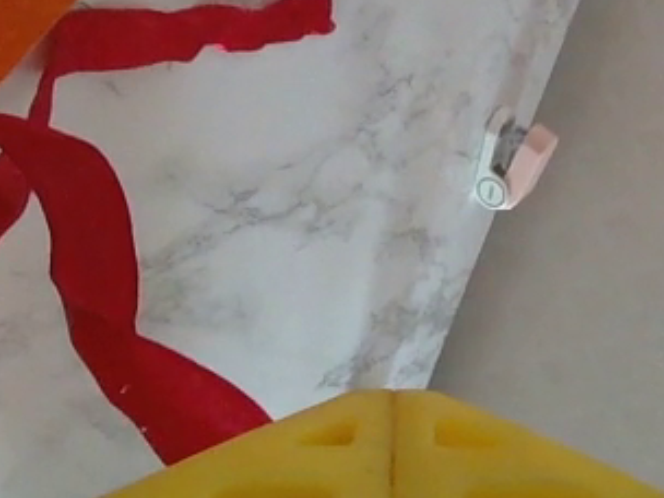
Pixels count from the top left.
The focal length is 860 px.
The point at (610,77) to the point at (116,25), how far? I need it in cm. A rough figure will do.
45cm.
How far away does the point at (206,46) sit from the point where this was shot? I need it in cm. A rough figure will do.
30cm.
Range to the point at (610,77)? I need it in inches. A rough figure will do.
24in.
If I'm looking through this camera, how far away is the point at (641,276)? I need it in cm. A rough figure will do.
63cm.
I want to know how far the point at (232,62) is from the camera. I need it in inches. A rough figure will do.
12in.
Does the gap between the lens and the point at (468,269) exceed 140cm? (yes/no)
No.
